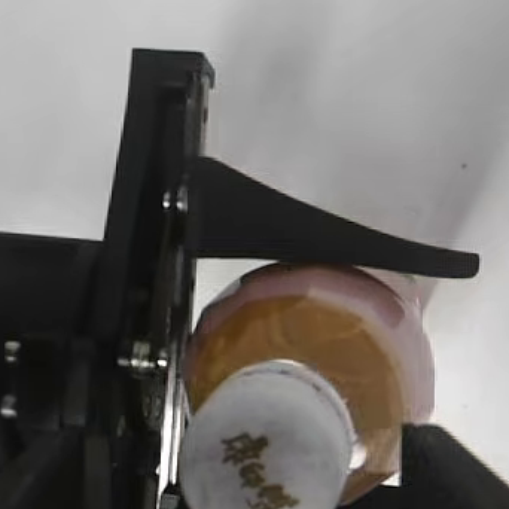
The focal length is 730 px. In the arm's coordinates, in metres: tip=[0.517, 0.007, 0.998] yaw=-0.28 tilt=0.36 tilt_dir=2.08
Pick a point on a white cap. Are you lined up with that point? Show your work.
White cap: at (267, 454)
Where the gripper would land: (244, 478)
Offset right in the picture ≈ 0.004 m
Offset up in the picture ≈ 0.005 m
Picture right, in the arm's axes = (cos(yaw), sin(yaw)) = (cos(-0.28), sin(-0.28)) = (0.961, -0.276)
Picture up, in the arm's axes = (-sin(yaw), cos(yaw)) = (0.276, 0.961)
Move = offset right × picture right + offset up × picture up = 0.004 × (0.961, -0.276) + 0.005 × (0.276, 0.961) = (0.005, 0.004) m
Goal = tip + move = (0.517, 0.007) + (0.005, 0.004) = (0.522, 0.011) m
Distance to move = √(0.005² + 0.004²) = 0.006 m
Lined up (within 0.02 m)? 0.006 < 0.02, so yes
